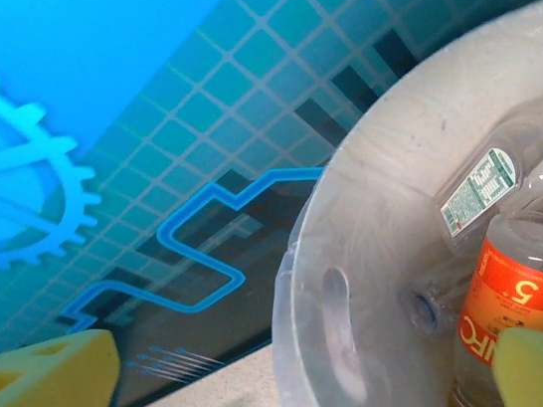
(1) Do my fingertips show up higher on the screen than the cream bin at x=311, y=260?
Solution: No.
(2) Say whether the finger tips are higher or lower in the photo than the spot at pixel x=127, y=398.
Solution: In the photo, the finger tips appear higher than the spot at pixel x=127, y=398.
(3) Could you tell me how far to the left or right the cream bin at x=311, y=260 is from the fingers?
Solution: Lining my fingers up with the cream bin at x=311, y=260 takes a sideways move of 0.6 cm right.
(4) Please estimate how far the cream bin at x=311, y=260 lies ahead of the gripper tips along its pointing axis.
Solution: Measured along the approach axis, the fingertips are short of the cream bin at x=311, y=260 by 14.4 cm.
